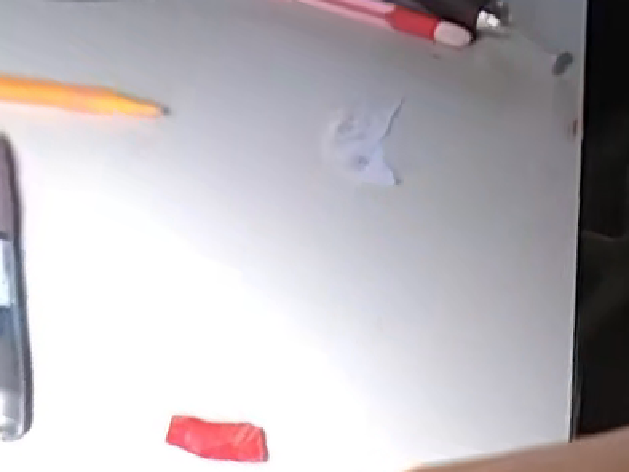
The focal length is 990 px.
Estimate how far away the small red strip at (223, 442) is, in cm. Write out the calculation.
Opposite edges: (166, 434), (267, 445)
True span ≈ 3.0 cm
Apparent span = √((267 − 166)² + (445 − 434)²) = 102 px
Distance from the camera = focal length × true span ÷ apparent span = 990 × 3.0 ÷ 102 = 29.1 cm
